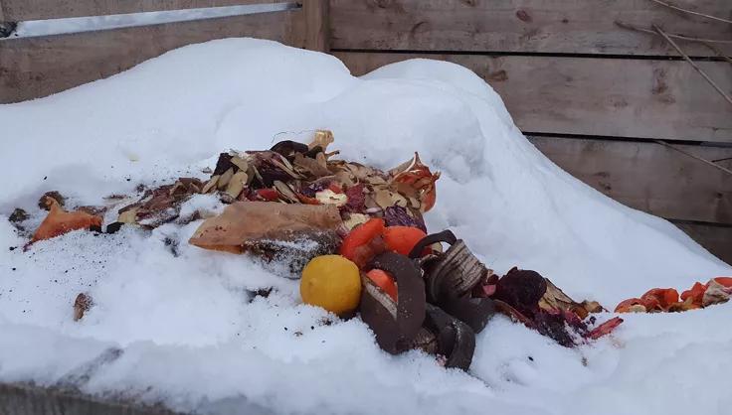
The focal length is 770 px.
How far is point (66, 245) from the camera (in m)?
0.942
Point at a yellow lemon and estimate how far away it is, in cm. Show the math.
Location: (331, 284)
Endpoints: (302, 270), (360, 298)
Size in the image = √((360 − 302)² + (298 − 270)²) = 64 px
True size ≈ 7.1 cm
Depth = focal length × true size / size in the image = 770 × 7.1 / 64 = 85.4 cm
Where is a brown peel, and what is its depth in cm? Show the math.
Location: (63, 221)
Endpoints: (36, 229), (99, 216)
Size in the image = √((99 − 36)² + (229 − 216)²) = 64 px
True size ≈ 8.4 cm
Depth = focal length × true size / size in the image = 770 × 8.4 / 64 = 101.1 cm
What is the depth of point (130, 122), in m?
1.298
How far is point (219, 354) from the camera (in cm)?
77.0
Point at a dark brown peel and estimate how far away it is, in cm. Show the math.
Location: (390, 312)
Endpoints: (394, 353), (396, 253)
Size in the image = √((396 − 394)² + (353 − 253)²) = 100 px
True size ≈ 10.9 cm
Depth = focal length × true size / size in the image = 770 × 10.9 / 100 = 83.9 cm
